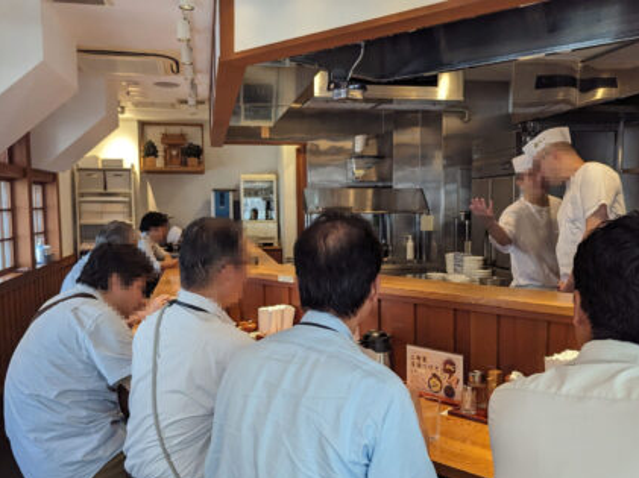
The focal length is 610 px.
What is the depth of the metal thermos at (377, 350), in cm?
239.1
